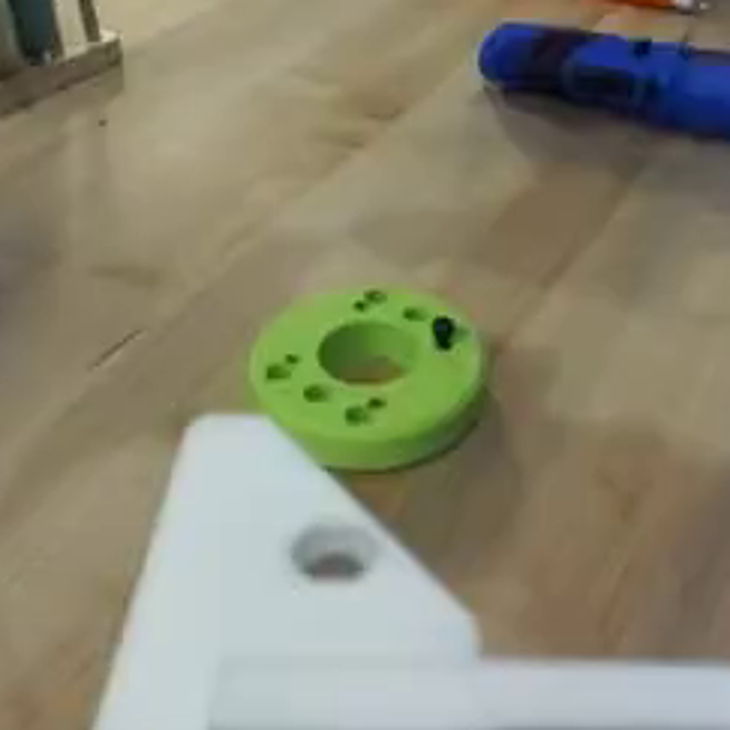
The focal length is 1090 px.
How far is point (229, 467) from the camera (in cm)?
14.4
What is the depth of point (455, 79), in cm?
64.9
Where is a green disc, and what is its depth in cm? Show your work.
Position in the image: (368, 358)
Edges: (250, 380), (485, 380)
Apparent span = 485 - 250 = 235 px
Actual span ≈ 8.6 cm
Depth = focal length × actual span / apparent span = 1090 × 8.6 / 235 = 39.9 cm
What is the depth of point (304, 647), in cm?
11.5
